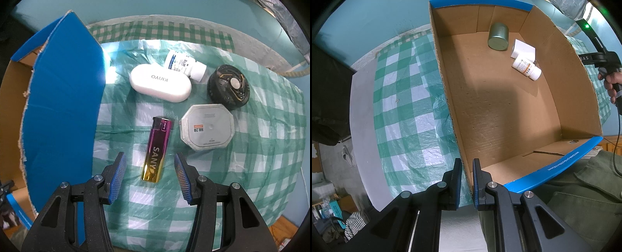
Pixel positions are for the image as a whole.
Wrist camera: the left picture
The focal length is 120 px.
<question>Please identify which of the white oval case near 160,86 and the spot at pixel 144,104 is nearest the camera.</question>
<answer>the white oval case near 160,86</answer>
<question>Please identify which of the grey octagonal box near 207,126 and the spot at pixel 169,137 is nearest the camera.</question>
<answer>the grey octagonal box near 207,126</answer>
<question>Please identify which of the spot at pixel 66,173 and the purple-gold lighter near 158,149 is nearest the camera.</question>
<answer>the spot at pixel 66,173</answer>
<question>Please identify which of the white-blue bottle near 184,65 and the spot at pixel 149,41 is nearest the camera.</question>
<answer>the white-blue bottle near 184,65</answer>
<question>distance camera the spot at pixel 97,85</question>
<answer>about 5.6 in</answer>
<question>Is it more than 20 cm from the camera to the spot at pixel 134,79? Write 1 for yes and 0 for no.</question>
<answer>0</answer>
